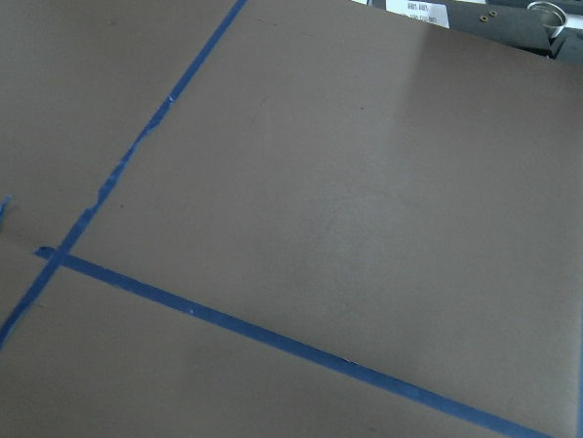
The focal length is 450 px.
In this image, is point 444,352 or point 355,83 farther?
point 355,83

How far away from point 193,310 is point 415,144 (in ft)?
0.83

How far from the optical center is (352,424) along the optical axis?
0.30m

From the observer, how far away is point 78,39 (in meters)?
0.46

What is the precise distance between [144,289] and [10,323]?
0.306ft

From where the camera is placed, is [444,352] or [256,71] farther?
[256,71]

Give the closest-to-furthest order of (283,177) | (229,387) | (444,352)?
1. (229,387)
2. (444,352)
3. (283,177)

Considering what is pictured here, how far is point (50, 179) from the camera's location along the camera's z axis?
0.38 m

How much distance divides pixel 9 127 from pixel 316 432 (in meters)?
0.36

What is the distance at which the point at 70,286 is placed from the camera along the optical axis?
13.15 inches

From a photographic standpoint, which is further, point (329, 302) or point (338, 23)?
point (338, 23)

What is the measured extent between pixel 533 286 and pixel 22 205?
0.42m

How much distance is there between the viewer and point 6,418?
28.8 cm

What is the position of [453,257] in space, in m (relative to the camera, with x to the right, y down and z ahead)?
(0.134, 0.031, 0.373)

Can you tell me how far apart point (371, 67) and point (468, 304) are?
0.866 feet

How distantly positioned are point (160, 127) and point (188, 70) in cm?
7.7

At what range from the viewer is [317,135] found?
425 mm

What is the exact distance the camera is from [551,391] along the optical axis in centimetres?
32.6

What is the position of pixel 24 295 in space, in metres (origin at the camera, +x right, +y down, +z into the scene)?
(-0.194, 0.055, 0.328)

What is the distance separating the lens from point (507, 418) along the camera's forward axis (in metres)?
0.31

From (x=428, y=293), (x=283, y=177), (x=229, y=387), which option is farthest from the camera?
(x=283, y=177)

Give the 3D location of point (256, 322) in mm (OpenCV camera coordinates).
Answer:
(-25, 76, 332)

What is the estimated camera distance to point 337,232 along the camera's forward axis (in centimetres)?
37.5
